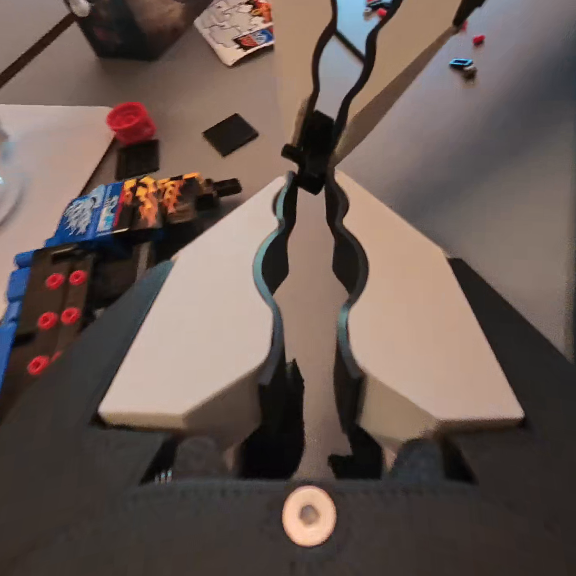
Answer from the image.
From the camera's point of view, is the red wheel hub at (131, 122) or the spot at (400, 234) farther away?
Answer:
red wheel hub at (131, 122)
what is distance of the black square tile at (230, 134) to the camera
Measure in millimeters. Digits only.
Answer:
313
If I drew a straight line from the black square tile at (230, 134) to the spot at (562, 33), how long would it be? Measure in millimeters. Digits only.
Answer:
278
